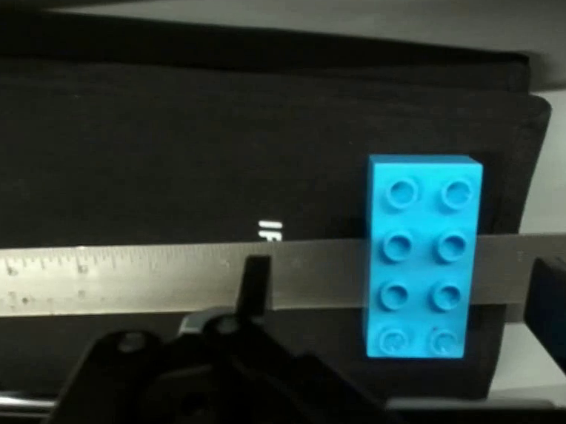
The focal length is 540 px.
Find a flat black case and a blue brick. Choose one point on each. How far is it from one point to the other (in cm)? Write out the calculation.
Flat black case: at (124, 153), depth ~ 19.2 cm
Blue brick: at (424, 257), depth ~ 17.6 cm
Difference in the image plane ~ 10.9 cm
Depth difference = 19.2 - 17.6 = 1.6 cm
Straight-line distance = sqrt(difference in the image plane**2 + depth difference**2) = sqrt(10.9**2 + 1.6**2) = 11.0 cm
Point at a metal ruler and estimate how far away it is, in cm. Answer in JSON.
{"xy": [163, 277], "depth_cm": 18.0}
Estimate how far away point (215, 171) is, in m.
0.194
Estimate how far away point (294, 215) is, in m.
0.198
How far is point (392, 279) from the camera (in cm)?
17.7
